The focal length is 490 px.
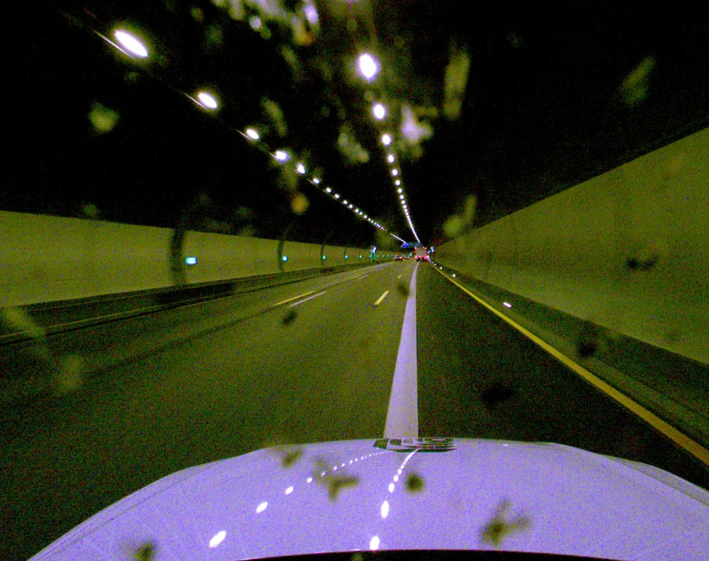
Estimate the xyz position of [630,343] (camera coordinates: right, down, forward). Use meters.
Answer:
(4.30, 0.96, 7.23)

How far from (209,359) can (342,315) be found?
212 inches

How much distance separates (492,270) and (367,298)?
890cm

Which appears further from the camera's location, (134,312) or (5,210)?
(5,210)

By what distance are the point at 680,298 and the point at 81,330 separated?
11.3m

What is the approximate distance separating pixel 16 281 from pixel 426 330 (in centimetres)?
1421

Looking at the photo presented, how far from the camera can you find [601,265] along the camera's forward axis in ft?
31.7

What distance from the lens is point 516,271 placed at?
18028 millimetres

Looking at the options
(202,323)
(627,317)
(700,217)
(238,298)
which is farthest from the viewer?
(238,298)

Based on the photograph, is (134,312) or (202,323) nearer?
(202,323)

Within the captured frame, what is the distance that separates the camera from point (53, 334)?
10575 millimetres

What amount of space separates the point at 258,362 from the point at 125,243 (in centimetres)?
1818

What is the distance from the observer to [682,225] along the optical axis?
6.63m

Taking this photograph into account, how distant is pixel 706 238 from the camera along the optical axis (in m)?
6.05

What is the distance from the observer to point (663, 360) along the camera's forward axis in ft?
19.7

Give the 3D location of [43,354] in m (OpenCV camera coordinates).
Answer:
(-4.82, 1.12, 8.38)

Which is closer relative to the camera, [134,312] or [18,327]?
[18,327]

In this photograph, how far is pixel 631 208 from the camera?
8.21m

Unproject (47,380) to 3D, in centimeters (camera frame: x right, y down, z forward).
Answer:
(-370, 119, 652)

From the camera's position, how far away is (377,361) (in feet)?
23.5

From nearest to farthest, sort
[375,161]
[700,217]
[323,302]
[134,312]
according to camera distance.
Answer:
[700,217] < [134,312] < [323,302] < [375,161]

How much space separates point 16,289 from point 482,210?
19.2 m

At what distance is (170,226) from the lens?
1033 inches
